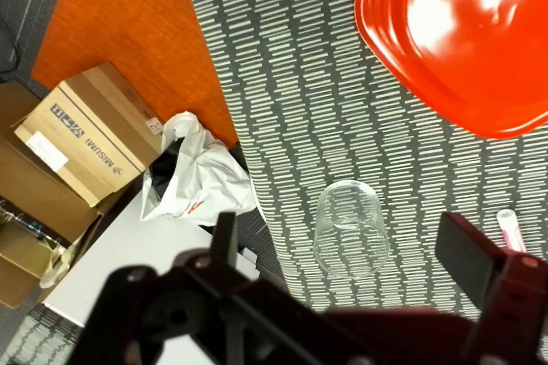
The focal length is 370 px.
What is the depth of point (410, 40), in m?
0.362
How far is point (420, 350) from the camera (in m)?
0.083
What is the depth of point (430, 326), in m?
0.090
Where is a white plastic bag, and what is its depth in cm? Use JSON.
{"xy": [209, 185], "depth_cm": 96.9}
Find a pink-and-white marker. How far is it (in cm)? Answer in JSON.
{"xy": [507, 218], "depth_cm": 43.2}
